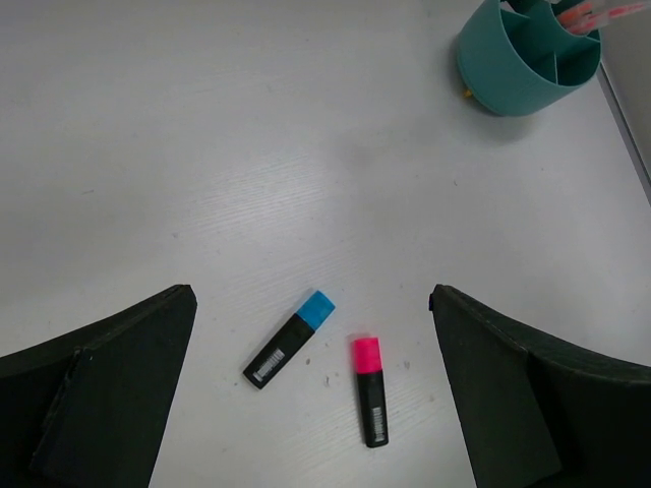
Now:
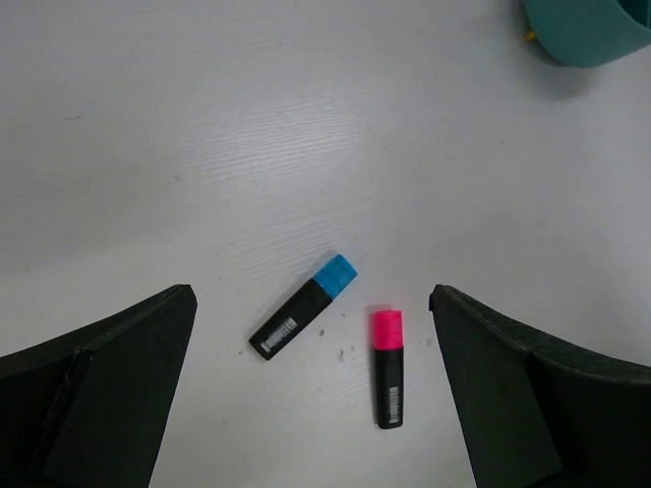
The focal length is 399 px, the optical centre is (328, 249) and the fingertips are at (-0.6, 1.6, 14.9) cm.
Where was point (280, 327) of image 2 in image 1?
[270, 358]
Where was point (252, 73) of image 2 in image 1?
[234, 144]
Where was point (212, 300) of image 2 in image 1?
[208, 339]
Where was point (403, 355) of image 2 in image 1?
[383, 378]
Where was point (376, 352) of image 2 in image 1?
[359, 376]
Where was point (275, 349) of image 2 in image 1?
[266, 378]
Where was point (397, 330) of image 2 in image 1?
[376, 355]
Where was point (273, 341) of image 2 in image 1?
[264, 371]
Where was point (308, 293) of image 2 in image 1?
[293, 326]
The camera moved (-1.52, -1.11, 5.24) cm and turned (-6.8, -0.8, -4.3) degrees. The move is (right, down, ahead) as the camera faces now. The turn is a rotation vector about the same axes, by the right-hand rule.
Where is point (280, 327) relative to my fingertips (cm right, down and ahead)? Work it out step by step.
In image 1: (270, 358)
Lens distortion: small
With the camera's turn undone = (270, 358) rotated by (6.8, 0.8, 4.3) degrees = (271, 304)
Parallax in y = 304 - 327 = -23 px
Pixels from centre = 304 - 249 = 55 px
Depth = (focal length * move down - pixels from centre * move ahead) / parallax = (399 * (-1.11) - 55 * 5.24) / (-23) = (-442.89 - 288.2) / (-23) = -731.09 / (-23) = 31.8 cm
Right of the camera = (x - centre x) * depth / focal length = (280 - 328) * 31.8 / 399 = -3.8 cm
Down from the camera = (y - centre y) * depth / focal length = (327 - 249) * 31.8 / 399 = 6.2 cm
From the fingertips = (right, down, depth) - fingertips = (-3.8, 6.2, 31.8) - (-0.6, 1.6, 14.9) = (-3.2, 4.6, 16.9) cm
Between the fingers? no
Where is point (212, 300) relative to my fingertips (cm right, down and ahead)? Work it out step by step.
In image 1: (208, 339)
Lens distortion: small
With the camera's turn undone = (208, 339) rotated by (6.8, 0.8, 4.3) degrees = (212, 281)
Parallax in y = 281 - 300 = -19 px
Pixels from centre = 281 - 249 = 32 px
Depth = (focal length * move down - pixels from centre * move ahead) / parallax = (399 * (-1.11) - 32 * 5.24) / (-19) = (-442.89 - 167.68) / (-19) = -610.57 / (-19) = 32.1 cm
Right of the camera = (x - centre x) * depth / focal length = (212 - 328) * 32.1 / 399 = -9.3 cm
Down from the camera = (y - centre y) * depth / focal length = (300 - 249) * 32.1 / 399 = 4.1 cm
From the fingertips = (right, down, depth) - fingertips = (-9.3, 4.1, 32.1) - (-0.6, 1.6, 14.9) = (-8.7, 2.5, 17.2) cm
Between the fingers? no
